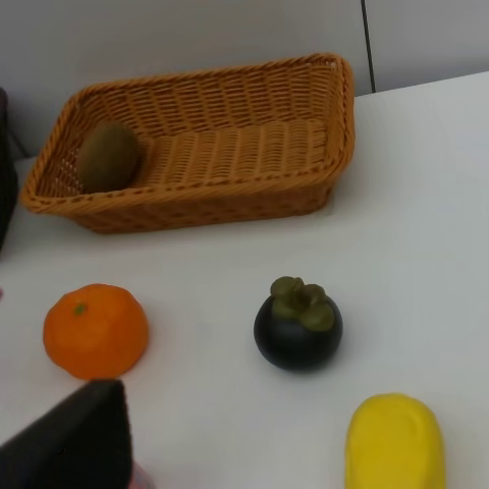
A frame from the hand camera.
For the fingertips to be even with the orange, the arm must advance 290 mm.
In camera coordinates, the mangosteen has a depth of 411 mm.
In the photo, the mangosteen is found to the left of the gripper.
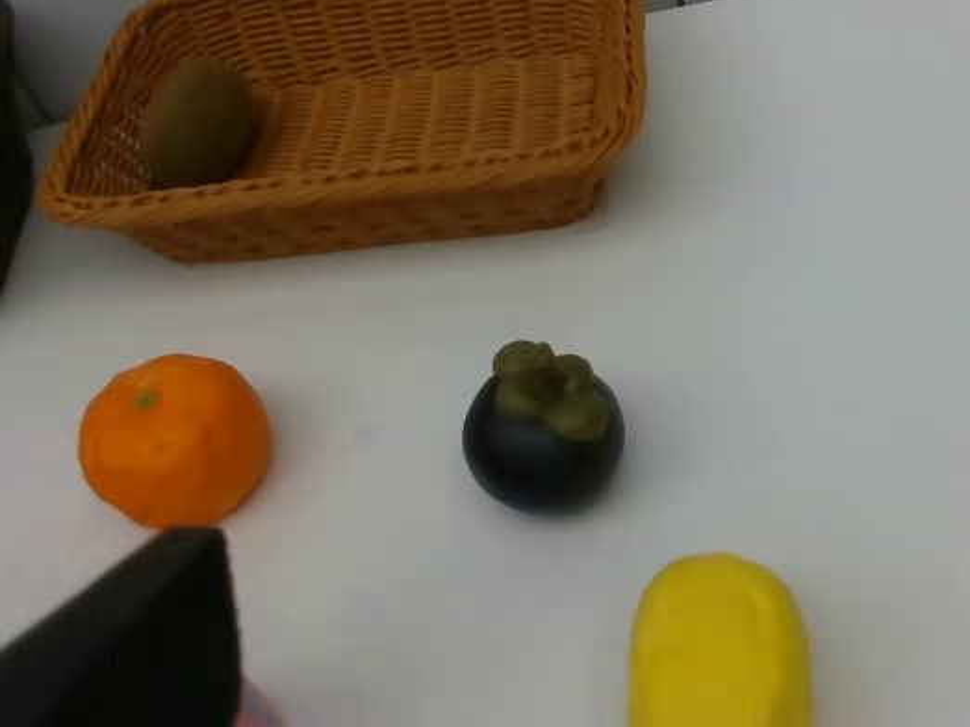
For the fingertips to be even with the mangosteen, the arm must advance 259 mm.
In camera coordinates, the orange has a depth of 441 mm.
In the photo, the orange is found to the left of the gripper.
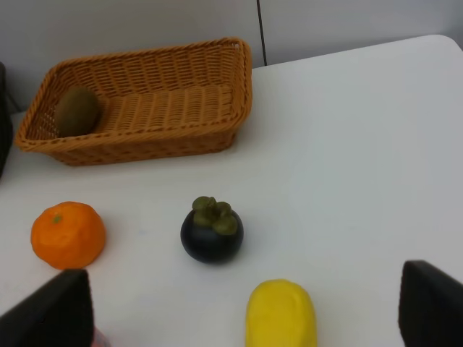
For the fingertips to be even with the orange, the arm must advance 288 mm.
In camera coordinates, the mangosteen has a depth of 411 mm.
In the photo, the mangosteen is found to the left of the gripper.
